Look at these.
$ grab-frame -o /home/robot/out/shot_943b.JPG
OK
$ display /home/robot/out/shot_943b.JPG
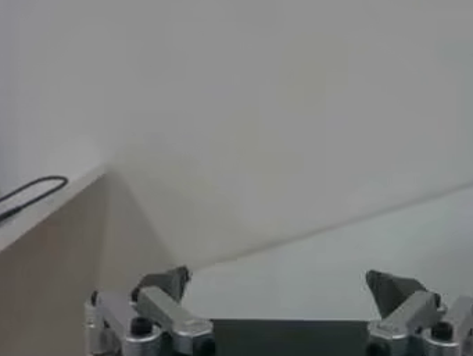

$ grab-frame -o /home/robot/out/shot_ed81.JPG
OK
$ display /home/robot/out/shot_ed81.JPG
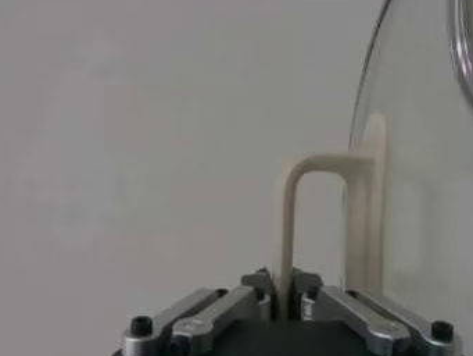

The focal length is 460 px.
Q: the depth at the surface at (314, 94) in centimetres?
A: About 55.5 cm.
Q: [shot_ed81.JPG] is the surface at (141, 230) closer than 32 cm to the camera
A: No.
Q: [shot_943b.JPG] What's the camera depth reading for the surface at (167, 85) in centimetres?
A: The camera is 66.8 cm from the surface at (167, 85).
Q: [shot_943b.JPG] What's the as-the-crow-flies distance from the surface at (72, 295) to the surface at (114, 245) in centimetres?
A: Roughly 12.4 cm.
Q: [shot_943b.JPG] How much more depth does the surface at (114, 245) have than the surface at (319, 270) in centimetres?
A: Around 17.6 cm deeper.
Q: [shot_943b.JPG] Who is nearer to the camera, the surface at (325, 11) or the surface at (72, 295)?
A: It's the surface at (325, 11).
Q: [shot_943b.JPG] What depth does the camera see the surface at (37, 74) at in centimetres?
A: It's 69.8 cm away.
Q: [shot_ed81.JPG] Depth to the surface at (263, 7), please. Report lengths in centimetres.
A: I'd say 55.3 cm.
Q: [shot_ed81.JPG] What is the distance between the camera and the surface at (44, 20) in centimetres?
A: Maybe 56.3 cm.
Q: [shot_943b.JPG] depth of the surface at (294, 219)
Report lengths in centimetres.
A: The surface at (294, 219) sits about 68.2 cm away.
